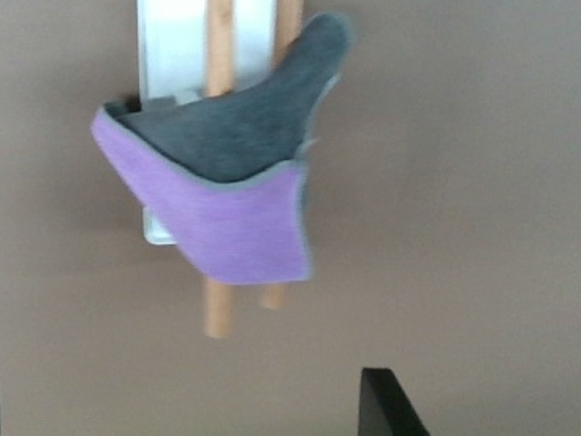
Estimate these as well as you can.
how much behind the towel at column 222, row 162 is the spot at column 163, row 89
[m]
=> Approximately 0.102 meters
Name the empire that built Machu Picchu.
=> The Inca Empire
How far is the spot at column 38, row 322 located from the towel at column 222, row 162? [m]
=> Approximately 0.262 meters
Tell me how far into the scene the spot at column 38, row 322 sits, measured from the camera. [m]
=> Approximately 0.487 meters
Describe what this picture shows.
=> A slightly blurry view shows a two-coloured cloth draped over a pair of rods and a pale, shiny object, against a plain brownish surface, with a dark pointed shape at the bottom edge.
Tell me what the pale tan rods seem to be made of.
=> They appear to be made of wood.
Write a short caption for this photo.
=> Folded cloth draped over rods
